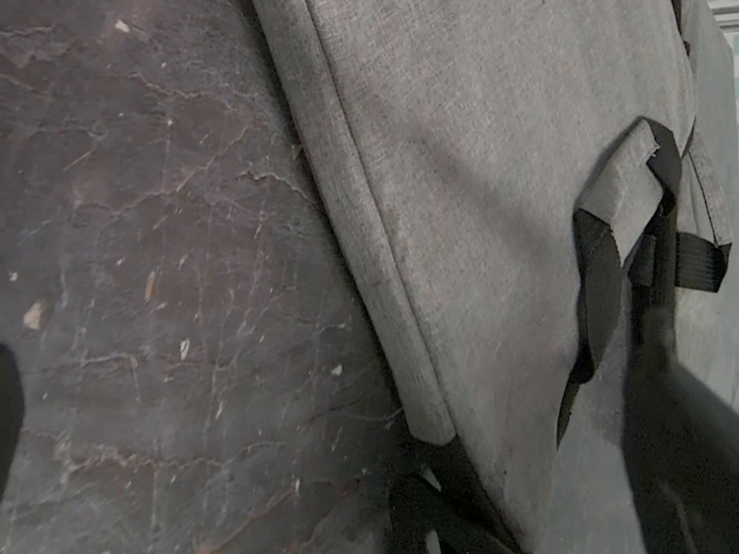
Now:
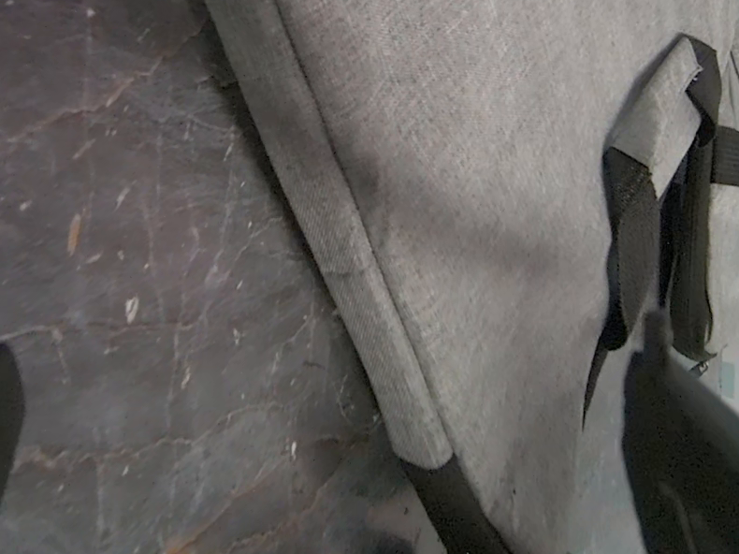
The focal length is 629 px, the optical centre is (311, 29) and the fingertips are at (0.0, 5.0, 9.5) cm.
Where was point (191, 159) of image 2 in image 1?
[231, 235]
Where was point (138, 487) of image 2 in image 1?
[181, 494]
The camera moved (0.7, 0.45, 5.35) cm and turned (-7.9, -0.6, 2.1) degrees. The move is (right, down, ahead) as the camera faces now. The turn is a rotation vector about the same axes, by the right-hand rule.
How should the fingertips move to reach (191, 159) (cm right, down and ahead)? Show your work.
Match in image 1: (231, 235)
Lens distortion: small
Corrected for the turn = (231, 235) rotated by (7.9, 0.6, -2.1) degrees = (246, 145)
Shift in x = 246 − 191 = 55 px
Pixels from centre = 246 − 311 = -65 px
Depth = (focal length × move right − pixels from centre × move ahead) / shift = (629 × 0.7 − (-65) × 5.35) / 55 = (440.3 − (-347.75)) / 55 = 788.05 / 55 = 14.3 cm
Right of the camera ≈ -2.7 cm
Down from the camera ≈ 2.8 cm
From the fingertips = (right, down, depth) − fingertips = (-2.7, 2.8, 14.3) − (0.0, 5.0, 9.5) = (-2.7, -2.2, 4.8) cm
Between the fingers? no
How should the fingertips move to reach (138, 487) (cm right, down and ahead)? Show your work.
Match in image 1: (181, 494)
Lens distortion: small
Corrected for the turn = (181, 494) rotated by (7.9, 0.6, -2.1) degrees = (213, 375)
Shift in y = 375 − 487 = -112 px
Pixels from centre = 375 − 29 = 346 px
Depth = (focal length × move down − pixels from centre × move ahead) / shift = (629 × 0.45 − 346 × 5.35) / (-112) = (283.05 − 1851.1) / (-112) = -1568.05 / (-112) = 14.0 cm
Right of the camera ≈ -3.9 cm
Down from the camera ≈ 9.6 cm
From the fingertips = (right, down, depth) − fingertips = (-3.9, 9.6, 14.0) − (0.0, 5.0, 9.5) = (-3.9, 4.6, 4.5) cm
Between the fingers? no
